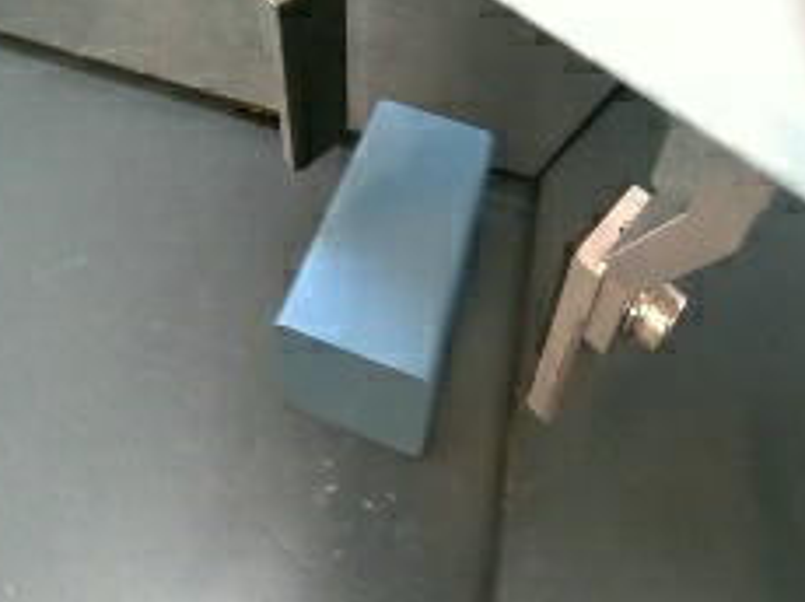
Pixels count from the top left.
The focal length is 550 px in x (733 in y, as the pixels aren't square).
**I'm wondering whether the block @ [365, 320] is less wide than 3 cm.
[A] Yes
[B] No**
B

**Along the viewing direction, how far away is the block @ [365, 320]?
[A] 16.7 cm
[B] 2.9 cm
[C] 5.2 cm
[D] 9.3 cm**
A

